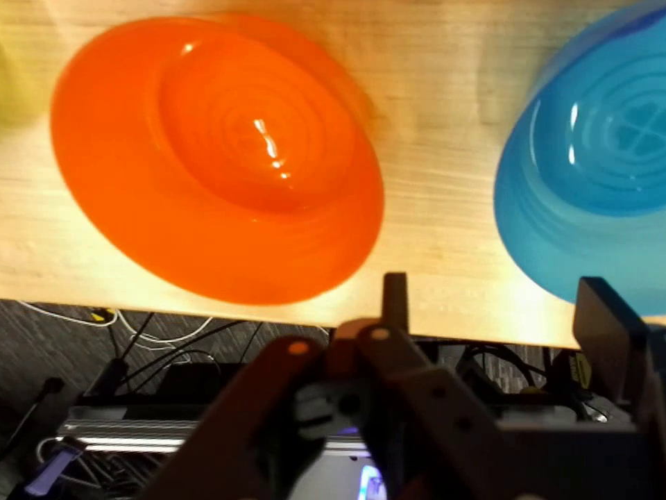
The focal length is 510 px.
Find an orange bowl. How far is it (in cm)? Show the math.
Location: (217, 158)
Opposite edges: (59, 167), (374, 155)
Size in the image = sqrt((374 - 59)^2 + (167 - 155)^2) = 315 px
Actual size ≈ 14.3 cm
Depth = focal length * actual size / size in the image = 510 * 14.3 / 315 = 23.2 cm
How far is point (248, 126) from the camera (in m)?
0.22
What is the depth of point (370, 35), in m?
0.19
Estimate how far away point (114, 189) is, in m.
0.24
